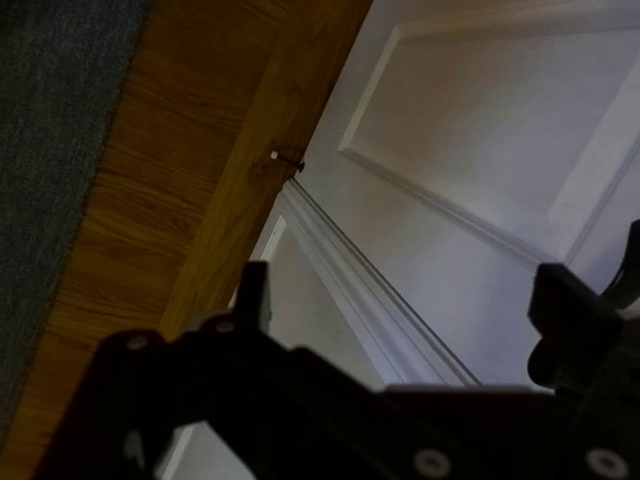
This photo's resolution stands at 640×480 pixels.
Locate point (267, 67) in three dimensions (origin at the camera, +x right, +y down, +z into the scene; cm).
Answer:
(-11.6, -38.4, 108.5)

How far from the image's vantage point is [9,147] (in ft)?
3.259

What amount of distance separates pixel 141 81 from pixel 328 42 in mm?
417

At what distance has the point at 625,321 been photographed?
4.90 inches

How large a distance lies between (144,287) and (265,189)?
37.3 cm

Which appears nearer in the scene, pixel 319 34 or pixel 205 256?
pixel 319 34

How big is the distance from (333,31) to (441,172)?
0.644 metres

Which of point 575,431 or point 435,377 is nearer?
point 575,431

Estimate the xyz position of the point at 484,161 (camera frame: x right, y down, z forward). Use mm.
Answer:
(175, -84, 525)

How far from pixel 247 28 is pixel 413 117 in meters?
0.523

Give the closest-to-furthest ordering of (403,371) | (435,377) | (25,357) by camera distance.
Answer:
(435,377)
(403,371)
(25,357)

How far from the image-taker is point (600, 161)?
0.388 meters

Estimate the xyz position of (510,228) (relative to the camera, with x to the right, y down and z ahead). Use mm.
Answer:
(175, -11, 454)

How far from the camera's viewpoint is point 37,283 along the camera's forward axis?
3.604ft

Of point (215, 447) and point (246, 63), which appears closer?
point (215, 447)

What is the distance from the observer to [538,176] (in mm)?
443

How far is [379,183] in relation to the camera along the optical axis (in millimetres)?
734

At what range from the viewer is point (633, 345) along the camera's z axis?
4.30 inches

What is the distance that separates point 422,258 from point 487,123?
6.47 inches

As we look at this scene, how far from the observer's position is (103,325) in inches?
46.20

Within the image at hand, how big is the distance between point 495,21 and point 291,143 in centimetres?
61.5

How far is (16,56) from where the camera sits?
37.25 inches

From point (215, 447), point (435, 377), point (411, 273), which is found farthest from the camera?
point (215, 447)
